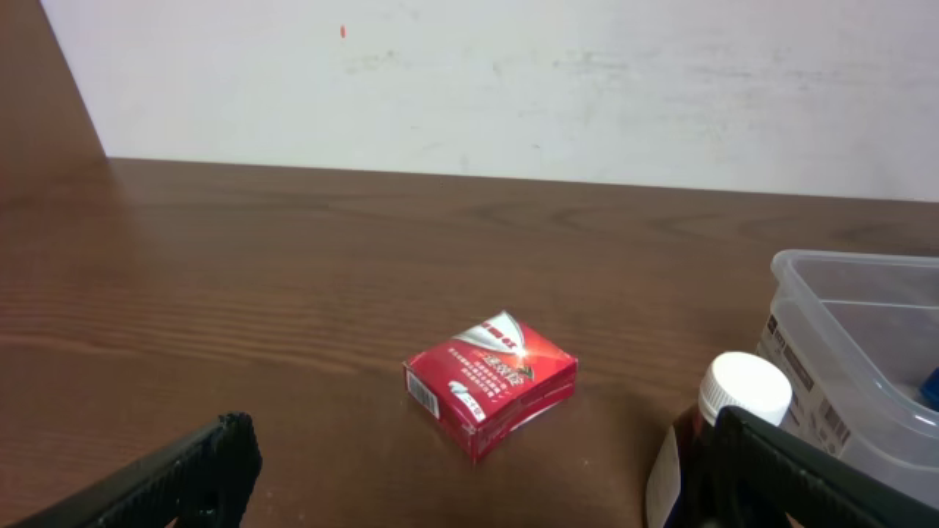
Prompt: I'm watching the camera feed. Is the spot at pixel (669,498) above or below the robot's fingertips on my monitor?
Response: below

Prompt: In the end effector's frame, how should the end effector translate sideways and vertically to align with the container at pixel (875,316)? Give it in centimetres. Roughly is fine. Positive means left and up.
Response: (-26, -9)

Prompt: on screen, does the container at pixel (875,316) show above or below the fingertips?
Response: above

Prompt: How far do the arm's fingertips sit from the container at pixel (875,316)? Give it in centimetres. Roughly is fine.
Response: 34

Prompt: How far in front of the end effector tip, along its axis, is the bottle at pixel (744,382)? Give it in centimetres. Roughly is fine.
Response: 8

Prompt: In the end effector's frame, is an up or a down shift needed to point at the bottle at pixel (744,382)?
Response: down

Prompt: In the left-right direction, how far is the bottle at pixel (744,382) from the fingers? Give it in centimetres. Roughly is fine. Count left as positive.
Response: -11

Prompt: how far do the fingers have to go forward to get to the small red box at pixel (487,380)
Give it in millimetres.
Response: 149

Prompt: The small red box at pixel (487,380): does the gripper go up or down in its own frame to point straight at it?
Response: down

